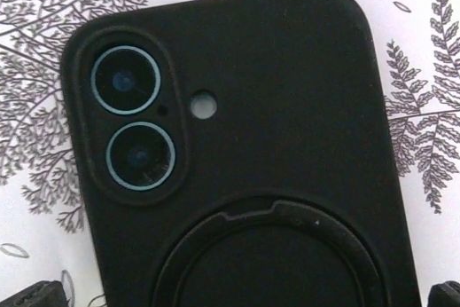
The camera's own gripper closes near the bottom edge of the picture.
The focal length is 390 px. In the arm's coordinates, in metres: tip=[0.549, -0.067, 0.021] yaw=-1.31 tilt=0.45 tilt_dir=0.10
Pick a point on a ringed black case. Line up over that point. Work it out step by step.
Ringed black case: at (253, 255)
Spot straight below the gripper: (248, 301)
Gap right in the image ≈ 0.001 m
Gap up in the image ≈ 0.012 m
Image right, in the arm's axes = (cos(yaw), sin(yaw)) = (cos(-1.31), sin(-1.31)) = (0.258, -0.966)
Image up, in the arm's axes = (-sin(yaw), cos(yaw)) = (0.966, 0.258)
Move = gap right × image right + gap up × image up = 0.001 × (0.258, -0.966) + 0.012 × (0.966, 0.258) = (0.012, 0.002) m
Goal = tip + move = (0.549, -0.067) + (0.012, 0.002) = (0.561, -0.065) m
Distance to move = √(0.012² + 0.002²) = 0.012 m
Lined up already (within 0.02 m)? 0.012 < 0.02, so yes
